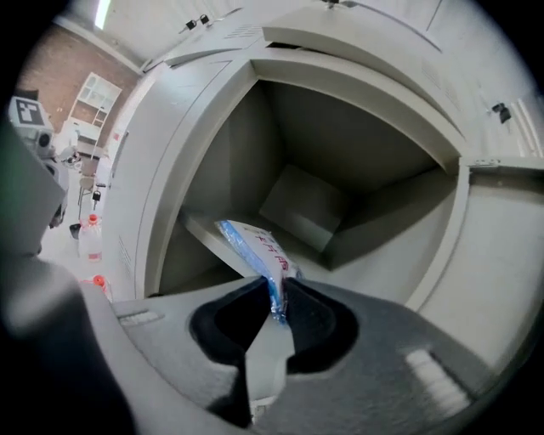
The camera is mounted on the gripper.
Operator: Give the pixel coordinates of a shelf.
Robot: (203, 231)
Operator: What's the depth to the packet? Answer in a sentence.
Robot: From where the picture was taken, the packet is about 11.7 centimetres away.
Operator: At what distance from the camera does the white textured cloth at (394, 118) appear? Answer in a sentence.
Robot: There isn't a white textured cloth in this view.
